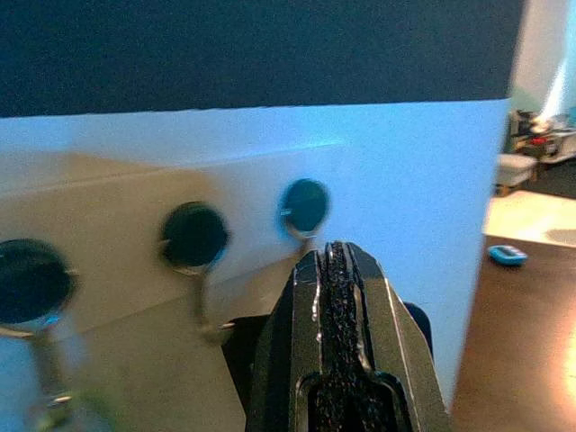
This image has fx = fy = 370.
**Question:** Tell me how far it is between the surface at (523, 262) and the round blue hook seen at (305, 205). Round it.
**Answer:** Approximately 85 cm

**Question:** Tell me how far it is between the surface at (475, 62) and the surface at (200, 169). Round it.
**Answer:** Approximately 16 cm

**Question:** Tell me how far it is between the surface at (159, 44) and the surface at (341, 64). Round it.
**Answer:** Approximately 7 cm

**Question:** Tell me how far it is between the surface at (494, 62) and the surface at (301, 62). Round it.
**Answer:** Approximately 13 cm

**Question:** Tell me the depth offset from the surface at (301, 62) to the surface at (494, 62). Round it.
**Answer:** Approximately 7 cm

